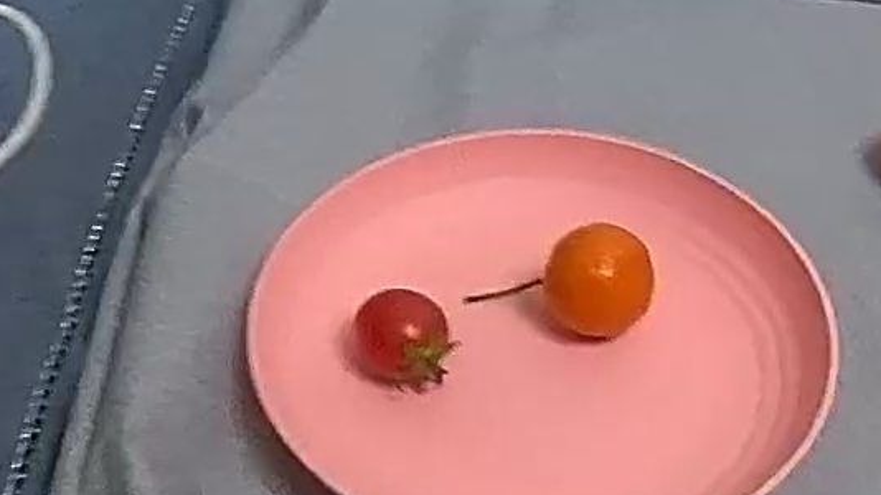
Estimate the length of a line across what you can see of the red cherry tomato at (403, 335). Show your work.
Actual span ≈ 3.4 cm
Edge pixels: (403, 289), (403, 390)
Span in the image = 390 - 289 = 101 px
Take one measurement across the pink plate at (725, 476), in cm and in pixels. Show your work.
Actual span ≈ 20.1 cm
Edge pixels: (243, 348), (838, 348)
Span in the image = 838 - 243 = 595 px
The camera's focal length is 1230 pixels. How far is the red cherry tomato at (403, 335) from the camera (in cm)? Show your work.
Depth = focal length × actual span / span in the image = 1230 × 3.4 / 101 = 41.4 cm
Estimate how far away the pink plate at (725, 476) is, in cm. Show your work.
Depth = focal length × actual span / span in the image = 1230 × 20.1 / 595 = 41.6 cm
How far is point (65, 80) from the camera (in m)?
0.406
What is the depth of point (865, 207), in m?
0.472
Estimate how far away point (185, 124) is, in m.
0.527
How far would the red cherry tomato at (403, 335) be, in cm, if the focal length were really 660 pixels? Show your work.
Depth = focal length × actual span / span in the image = 660 × 3.4 / 101 = 22.2 cm
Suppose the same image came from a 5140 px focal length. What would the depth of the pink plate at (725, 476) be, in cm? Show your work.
Depth = focal length × actual span / span in the image = 5140 × 20.1 / 595 = 173.6 cm
